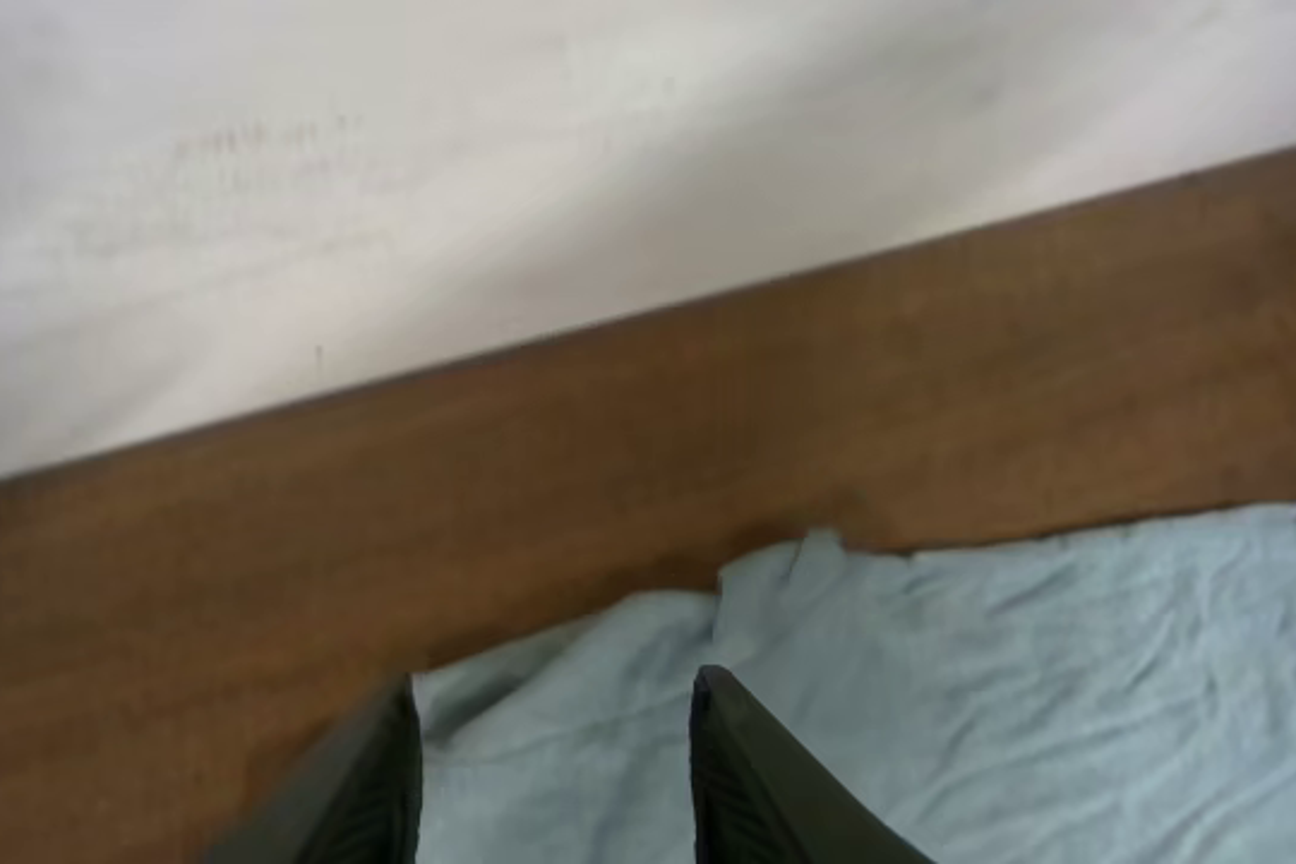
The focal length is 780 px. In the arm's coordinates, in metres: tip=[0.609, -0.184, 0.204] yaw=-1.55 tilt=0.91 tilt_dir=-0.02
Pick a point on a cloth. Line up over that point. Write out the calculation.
Cloth: at (1052, 694)
Where the gripper would land: (530, 778)
Offset right in the picture ≈ 0.202 m
Offset up in the picture ≈ 0.030 m
Picture right, in the arm's axes = (cos(yaw), sin(yaw)) = (cos(-1.55), sin(-1.55)) = (0.021, -1.000)
Picture up, in the arm's axes = (-sin(yaw), cos(yaw)) = (1.000, 0.021)
Move = offset right × picture right + offset up × picture up = 0.202 × (0.021, -1.000) + 0.030 × (1.000, 0.021) = (0.034, -0.201) m
Goal = tip + move = (0.609, -0.184) + (0.034, -0.201) = (0.643, -0.385) m
Length of the move = √(0.034² + (-0.201)²) = 0.204 m
Lined up before the move (within 0.02 m)? 0.204 ≥ 0.02, so no
